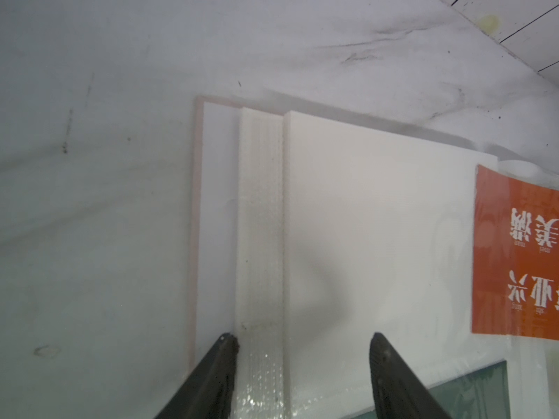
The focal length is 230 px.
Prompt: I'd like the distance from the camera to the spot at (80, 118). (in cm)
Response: 9.2 cm

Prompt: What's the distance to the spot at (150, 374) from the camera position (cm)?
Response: 9.2 cm

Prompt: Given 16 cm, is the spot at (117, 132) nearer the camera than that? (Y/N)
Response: Y

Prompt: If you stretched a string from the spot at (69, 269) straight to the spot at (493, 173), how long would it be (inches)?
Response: 9.0 in

